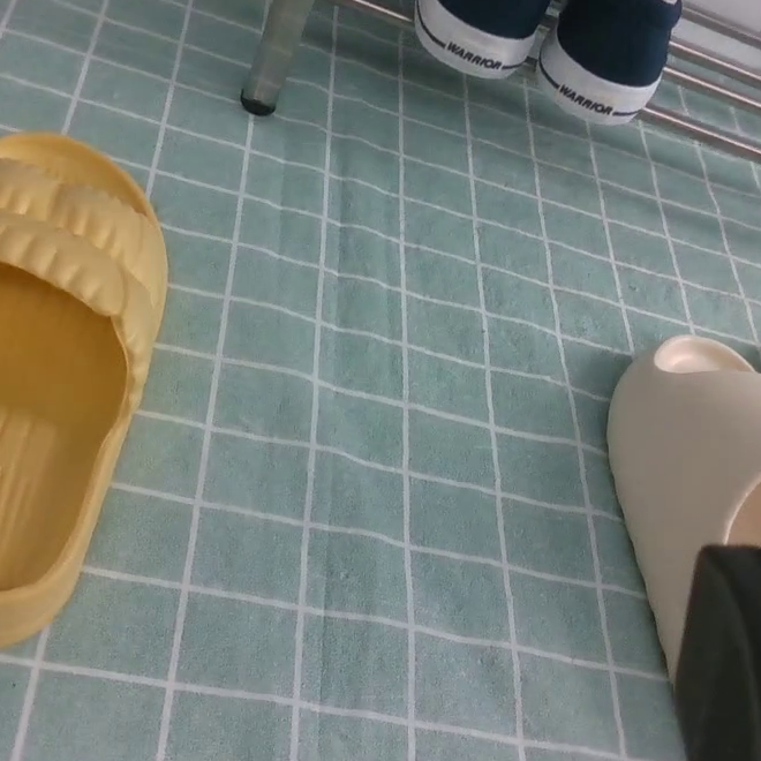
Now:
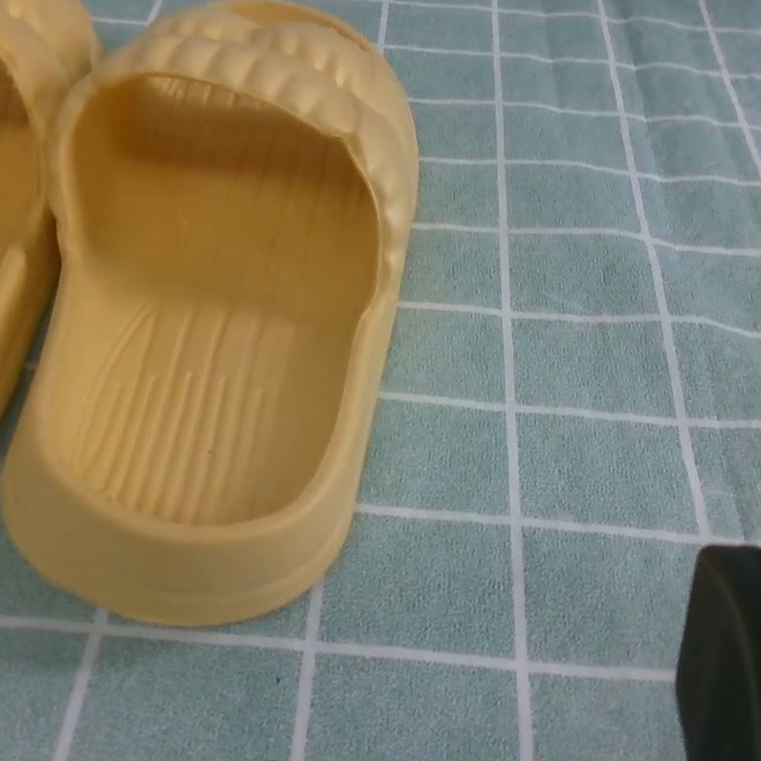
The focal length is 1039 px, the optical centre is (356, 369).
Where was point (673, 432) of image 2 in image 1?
[299, 531]
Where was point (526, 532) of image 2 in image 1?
[190, 595]
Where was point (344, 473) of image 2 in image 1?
[77, 555]
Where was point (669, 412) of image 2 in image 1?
[299, 516]
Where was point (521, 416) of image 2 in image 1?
[203, 510]
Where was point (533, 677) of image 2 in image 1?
[176, 692]
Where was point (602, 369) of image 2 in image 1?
[263, 479]
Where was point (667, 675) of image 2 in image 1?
[257, 696]
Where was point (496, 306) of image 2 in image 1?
[202, 421]
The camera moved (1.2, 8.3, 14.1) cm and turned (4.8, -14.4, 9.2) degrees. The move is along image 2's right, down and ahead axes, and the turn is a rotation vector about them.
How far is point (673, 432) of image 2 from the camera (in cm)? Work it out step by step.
In image 1: (299, 531)
Lens distortion: small
Without the rotation = (299, 531) rotated by (-4.8, 14.4, -9.2) degrees = (598, 612)
Disparity in y = 612 − 432 = 180 px
Pixels from centre = 612 − 369 = 243 px
Depth = (focal length × move down − pixels from centre × move ahead) / disparity = (1039 × 8.3 − 243 × 14.1) / 180 = (8623.7 − 3426.3) / 180 = 5197.4 / 180 = 28.9 cm
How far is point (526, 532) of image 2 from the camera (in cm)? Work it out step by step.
In image 1: (190, 595)
Lens distortion: small
Without the rotation = (190, 595) rotated by (-4.8, 14.4, -9.2) degrees = (497, 690)
Disparity in y = 690 − 532 = 158 px
Pixels from centre = 690 − 369 = 321 px
Depth = (focal length × move down − pixels from centre × move ahead) / disparity = (1039 × 8.3 − 321 × 14.1) / 158 = (8623.7 − 4526.1) / 158 = 4097.6 / 158 = 25.9 cm
